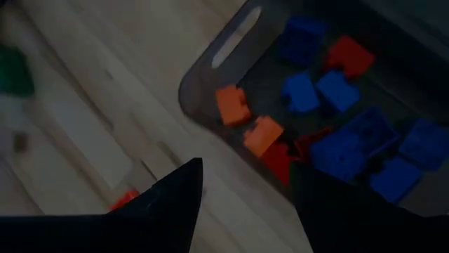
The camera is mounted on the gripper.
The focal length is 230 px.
If the gripper drifted off the small blue brick near [298, 90] and ended up over the orange brick near [229, 95], which way did it drift, right or left? Answer: left
Suppose the orange brick near [229, 95] is dragged straight away from the small blue brick near [298, 90]. Which way does it move in the camera's view, right or left? Answer: left
